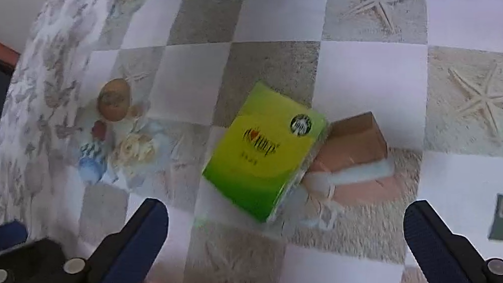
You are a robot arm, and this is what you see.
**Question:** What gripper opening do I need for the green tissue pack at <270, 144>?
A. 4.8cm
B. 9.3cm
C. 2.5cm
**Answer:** A

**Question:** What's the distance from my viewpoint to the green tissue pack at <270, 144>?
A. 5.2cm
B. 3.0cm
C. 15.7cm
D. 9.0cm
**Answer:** C

